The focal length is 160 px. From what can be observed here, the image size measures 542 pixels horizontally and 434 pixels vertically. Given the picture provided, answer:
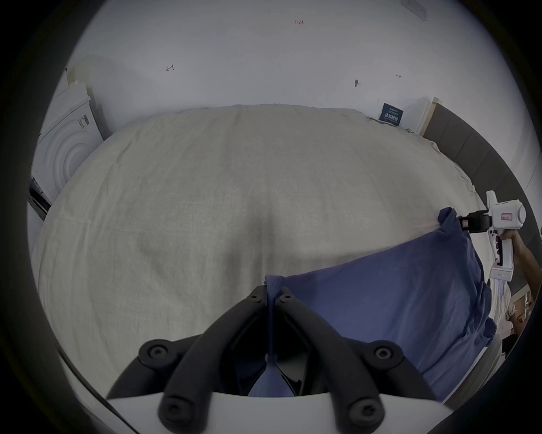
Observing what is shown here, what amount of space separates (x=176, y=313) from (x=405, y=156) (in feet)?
2.315

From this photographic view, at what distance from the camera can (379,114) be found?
0.694 m

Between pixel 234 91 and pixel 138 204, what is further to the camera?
pixel 234 91

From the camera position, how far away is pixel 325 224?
0.229 m

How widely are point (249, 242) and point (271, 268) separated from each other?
0.045 meters

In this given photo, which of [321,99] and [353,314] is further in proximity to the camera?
[321,99]

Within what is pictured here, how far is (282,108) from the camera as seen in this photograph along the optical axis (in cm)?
58.4

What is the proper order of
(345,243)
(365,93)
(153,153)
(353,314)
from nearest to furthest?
(353,314), (345,243), (153,153), (365,93)

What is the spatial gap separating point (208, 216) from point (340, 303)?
213mm

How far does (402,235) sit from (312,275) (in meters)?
0.194

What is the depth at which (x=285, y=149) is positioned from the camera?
34.7 cm

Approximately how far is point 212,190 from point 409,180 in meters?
0.478

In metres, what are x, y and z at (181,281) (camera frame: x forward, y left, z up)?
(0.171, 0.113, -0.080)

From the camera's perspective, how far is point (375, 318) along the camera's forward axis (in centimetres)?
14.4

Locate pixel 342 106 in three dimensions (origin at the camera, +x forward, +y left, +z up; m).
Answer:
(0.692, -0.393, 0.616)

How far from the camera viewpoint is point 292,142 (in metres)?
0.369

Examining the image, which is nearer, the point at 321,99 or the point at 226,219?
the point at 226,219

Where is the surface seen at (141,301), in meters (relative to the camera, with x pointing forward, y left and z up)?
(0.146, 0.172, -0.111)

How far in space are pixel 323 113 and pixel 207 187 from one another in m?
0.602

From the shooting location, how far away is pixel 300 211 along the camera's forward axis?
0.240 m

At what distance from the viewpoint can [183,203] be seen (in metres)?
0.240

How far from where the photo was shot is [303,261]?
0.645ft

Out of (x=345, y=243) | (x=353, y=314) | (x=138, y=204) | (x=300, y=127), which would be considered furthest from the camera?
(x=300, y=127)
